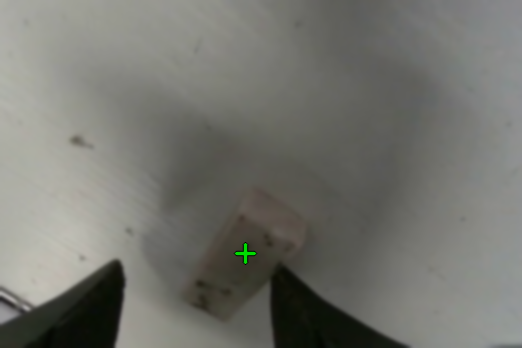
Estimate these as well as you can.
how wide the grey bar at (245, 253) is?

0.021 metres

